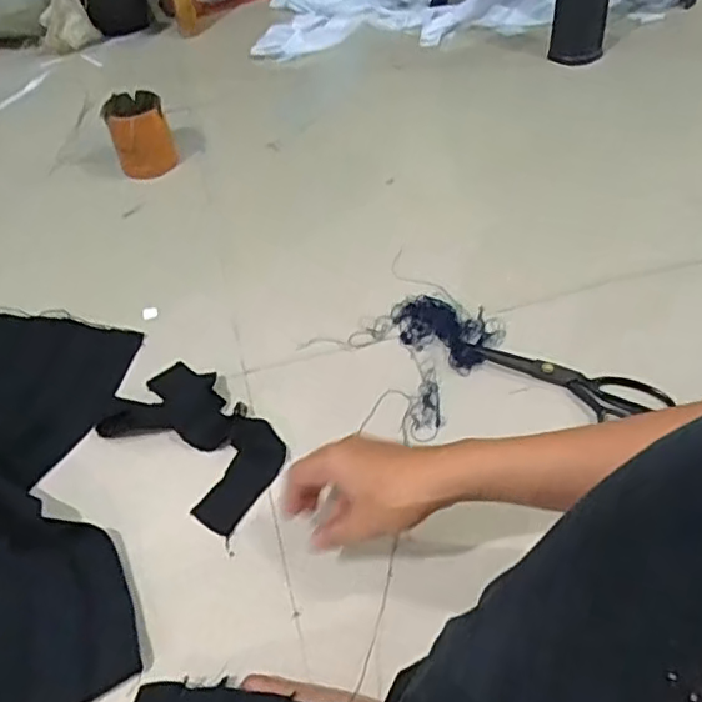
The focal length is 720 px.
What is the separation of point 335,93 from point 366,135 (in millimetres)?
109

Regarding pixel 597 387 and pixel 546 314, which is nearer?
pixel 597 387

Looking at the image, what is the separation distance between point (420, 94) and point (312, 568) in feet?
3.009

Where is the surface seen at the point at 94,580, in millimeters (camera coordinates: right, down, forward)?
(-219, 196, 611)

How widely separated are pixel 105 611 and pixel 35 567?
7.5 cm

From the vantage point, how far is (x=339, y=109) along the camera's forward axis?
1.265 m

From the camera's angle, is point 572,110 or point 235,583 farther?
point 572,110

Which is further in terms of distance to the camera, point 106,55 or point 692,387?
point 106,55

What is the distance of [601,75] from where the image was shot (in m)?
1.179

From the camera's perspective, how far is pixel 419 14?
122.3 centimetres

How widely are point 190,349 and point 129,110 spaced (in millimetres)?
398

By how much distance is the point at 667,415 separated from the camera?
0.465m

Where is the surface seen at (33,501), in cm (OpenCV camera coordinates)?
(-28.6, 13.6, 64.5)

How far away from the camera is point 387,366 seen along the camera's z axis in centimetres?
76.8

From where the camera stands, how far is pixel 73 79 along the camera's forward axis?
4.028 ft

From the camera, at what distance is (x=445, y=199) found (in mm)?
1444

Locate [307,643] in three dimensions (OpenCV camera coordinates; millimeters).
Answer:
(-35, 237, 580)

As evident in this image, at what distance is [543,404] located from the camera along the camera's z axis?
0.727 meters

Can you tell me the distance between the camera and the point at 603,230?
4.812ft

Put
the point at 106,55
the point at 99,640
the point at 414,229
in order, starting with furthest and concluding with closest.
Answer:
the point at 414,229, the point at 106,55, the point at 99,640

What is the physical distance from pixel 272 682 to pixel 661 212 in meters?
1.236

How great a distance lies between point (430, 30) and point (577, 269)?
59.5 centimetres

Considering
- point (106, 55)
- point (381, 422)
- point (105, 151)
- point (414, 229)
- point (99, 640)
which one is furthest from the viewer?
point (414, 229)
